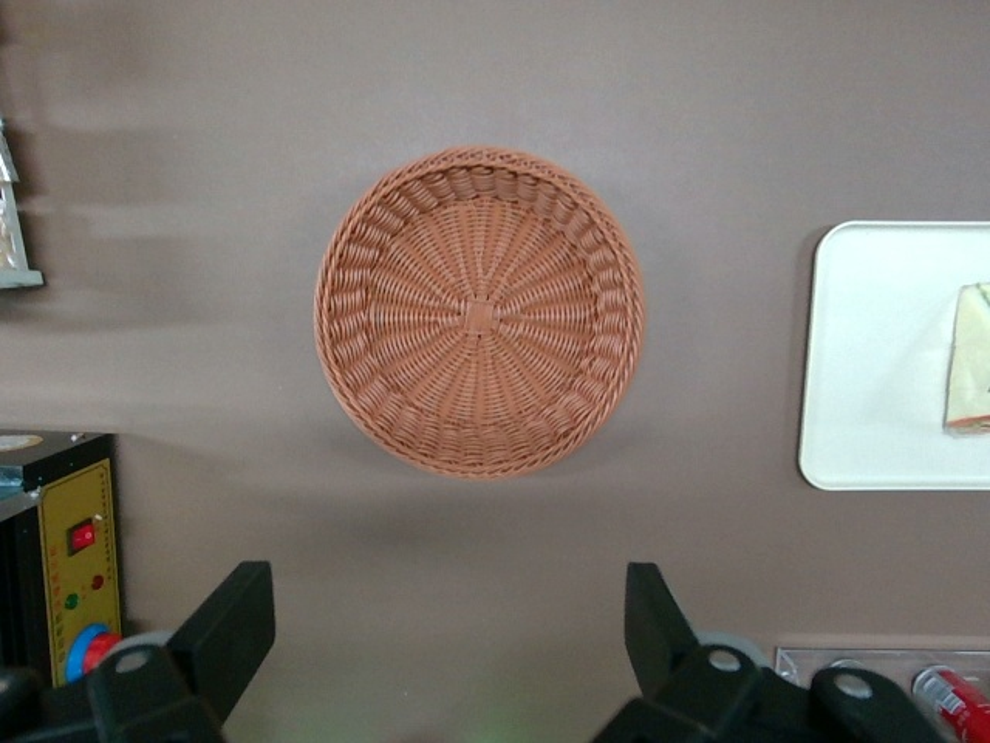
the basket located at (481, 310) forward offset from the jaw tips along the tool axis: 0.42 m
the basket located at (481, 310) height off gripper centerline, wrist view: up by 0.05 m
